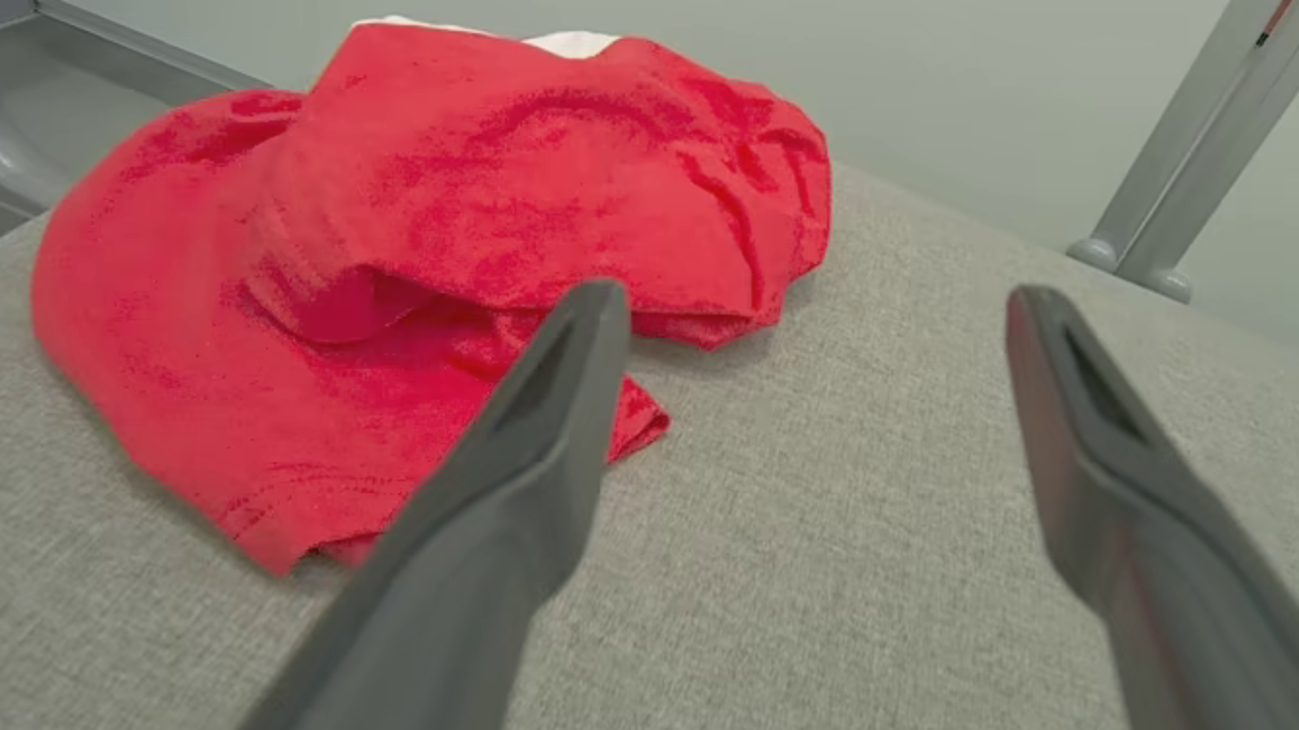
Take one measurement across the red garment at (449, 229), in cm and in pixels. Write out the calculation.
Real size ≈ 22.6 cm
Opposite edges: (108, 424), (719, 76)
Size in pixels = √((719 − 108)² + (424 − 76)²) = 703 px
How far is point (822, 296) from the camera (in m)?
0.35
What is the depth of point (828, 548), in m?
0.26
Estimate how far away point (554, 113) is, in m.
0.30
